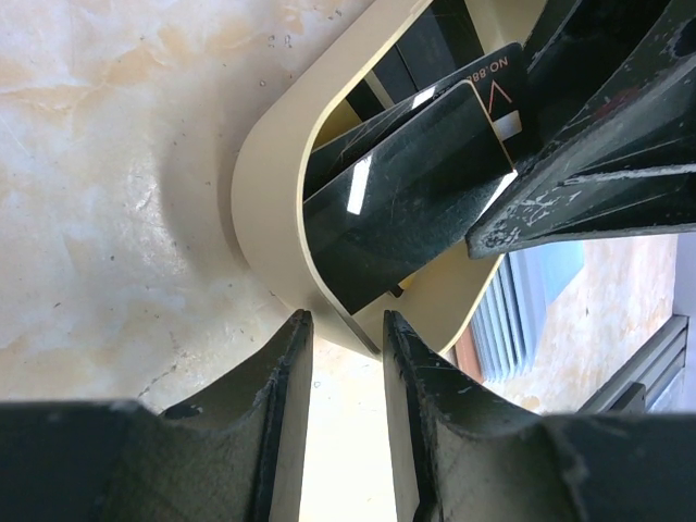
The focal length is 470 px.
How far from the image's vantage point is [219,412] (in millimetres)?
73

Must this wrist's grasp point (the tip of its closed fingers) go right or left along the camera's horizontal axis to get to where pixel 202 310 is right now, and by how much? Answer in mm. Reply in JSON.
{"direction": "left", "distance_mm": 47}

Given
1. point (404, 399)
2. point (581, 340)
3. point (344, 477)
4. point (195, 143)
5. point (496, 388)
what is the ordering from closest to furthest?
1. point (404, 399)
2. point (195, 143)
3. point (344, 477)
4. point (496, 388)
5. point (581, 340)

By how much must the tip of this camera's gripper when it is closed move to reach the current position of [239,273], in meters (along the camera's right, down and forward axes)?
(-0.037, -0.015, 0.012)

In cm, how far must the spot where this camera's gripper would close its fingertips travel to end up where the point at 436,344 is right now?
4.3

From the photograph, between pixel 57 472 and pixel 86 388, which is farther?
pixel 86 388

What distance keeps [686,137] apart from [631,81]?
0.108 feet

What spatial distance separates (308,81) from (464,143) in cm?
5.3

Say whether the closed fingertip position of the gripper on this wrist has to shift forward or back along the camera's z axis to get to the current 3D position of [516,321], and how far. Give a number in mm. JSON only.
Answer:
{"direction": "forward", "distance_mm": 104}

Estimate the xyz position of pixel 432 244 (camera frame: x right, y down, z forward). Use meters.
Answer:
(0.029, -0.006, 0.161)

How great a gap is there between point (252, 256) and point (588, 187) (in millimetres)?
106

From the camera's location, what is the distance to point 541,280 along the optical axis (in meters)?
0.287

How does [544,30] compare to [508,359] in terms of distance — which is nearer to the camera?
[544,30]

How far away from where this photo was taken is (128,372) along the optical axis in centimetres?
13.9

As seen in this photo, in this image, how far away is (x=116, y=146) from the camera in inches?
5.13

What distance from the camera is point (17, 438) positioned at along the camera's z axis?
3.3 cm

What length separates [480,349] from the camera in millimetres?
256

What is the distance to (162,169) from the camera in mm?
140

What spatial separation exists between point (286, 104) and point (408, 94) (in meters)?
0.073

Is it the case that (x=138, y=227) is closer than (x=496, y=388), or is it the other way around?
(x=138, y=227)

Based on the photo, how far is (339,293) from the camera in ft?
0.514

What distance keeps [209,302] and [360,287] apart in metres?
0.050

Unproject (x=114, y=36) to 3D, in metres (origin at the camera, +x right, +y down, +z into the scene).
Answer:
(-0.064, -0.061, 0.127)

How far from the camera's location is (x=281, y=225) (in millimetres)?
127

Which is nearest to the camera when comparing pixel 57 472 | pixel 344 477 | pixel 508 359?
pixel 57 472

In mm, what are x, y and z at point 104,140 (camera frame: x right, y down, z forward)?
(-67, -33, 128)

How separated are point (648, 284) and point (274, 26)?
0.504 m
